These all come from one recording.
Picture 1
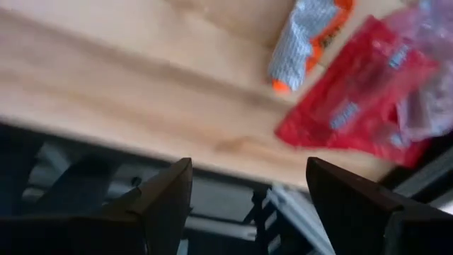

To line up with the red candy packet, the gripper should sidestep right.
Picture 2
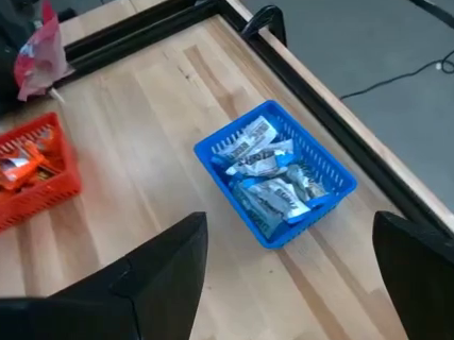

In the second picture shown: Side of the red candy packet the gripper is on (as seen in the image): right
